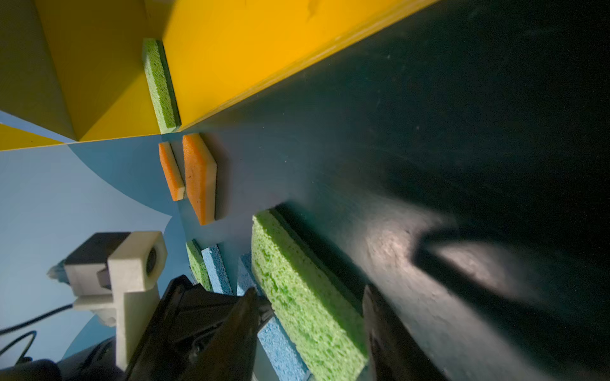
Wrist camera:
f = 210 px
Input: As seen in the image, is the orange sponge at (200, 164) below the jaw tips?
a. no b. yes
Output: a. no
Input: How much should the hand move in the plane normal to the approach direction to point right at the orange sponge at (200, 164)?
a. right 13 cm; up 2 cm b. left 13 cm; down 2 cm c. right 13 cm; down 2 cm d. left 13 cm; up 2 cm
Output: b. left 13 cm; down 2 cm
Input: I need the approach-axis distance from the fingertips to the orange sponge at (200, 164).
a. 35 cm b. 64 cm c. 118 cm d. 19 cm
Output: d. 19 cm
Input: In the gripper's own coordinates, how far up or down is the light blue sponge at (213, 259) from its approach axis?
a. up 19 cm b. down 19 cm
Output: b. down 19 cm
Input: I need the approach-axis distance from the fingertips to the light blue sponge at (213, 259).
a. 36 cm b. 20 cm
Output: b. 20 cm
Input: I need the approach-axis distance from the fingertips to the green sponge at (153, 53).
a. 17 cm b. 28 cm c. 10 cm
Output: b. 28 cm
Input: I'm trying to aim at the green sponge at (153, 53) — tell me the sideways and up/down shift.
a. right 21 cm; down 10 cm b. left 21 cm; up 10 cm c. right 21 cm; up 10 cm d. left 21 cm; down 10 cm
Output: b. left 21 cm; up 10 cm
